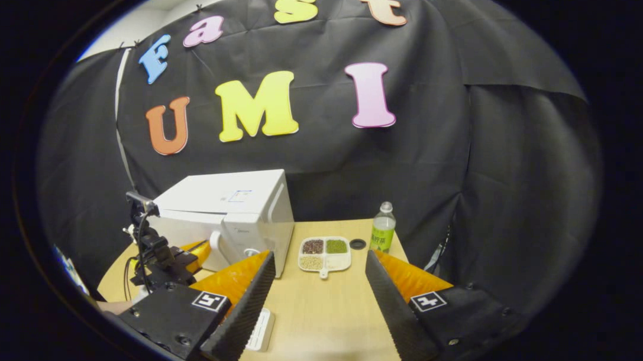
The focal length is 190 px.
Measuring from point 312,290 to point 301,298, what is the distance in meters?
0.04

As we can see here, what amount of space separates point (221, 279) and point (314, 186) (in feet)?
2.36

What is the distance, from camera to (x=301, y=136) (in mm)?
742

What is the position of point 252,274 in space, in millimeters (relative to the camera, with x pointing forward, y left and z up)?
(105, 45, -70)

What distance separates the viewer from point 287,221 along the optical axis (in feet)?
2.02

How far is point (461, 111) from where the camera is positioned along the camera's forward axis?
60.9 cm

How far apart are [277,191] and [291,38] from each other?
2.350ft

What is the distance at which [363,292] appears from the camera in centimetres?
39.8

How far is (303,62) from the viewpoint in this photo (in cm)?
62.5

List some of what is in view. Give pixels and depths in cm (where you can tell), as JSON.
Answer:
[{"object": "flat white tray", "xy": [261, 329]}, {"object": "small black cap", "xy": [356, 243], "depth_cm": 58.6}, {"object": "green bottle", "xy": [383, 227], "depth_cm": 44.8}, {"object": "microwave", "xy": [236, 211], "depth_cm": 39.5}]

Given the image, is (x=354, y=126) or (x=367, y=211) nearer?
(x=354, y=126)

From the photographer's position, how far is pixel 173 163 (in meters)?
0.79

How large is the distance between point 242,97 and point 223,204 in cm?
54.3

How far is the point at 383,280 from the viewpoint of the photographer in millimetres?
98

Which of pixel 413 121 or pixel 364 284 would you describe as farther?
pixel 413 121

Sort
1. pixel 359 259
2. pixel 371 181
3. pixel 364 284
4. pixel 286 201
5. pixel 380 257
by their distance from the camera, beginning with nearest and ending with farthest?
pixel 380 257 → pixel 364 284 → pixel 359 259 → pixel 286 201 → pixel 371 181

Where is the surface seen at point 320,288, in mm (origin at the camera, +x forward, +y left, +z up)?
(426, -1, -322)

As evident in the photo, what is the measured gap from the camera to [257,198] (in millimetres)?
453
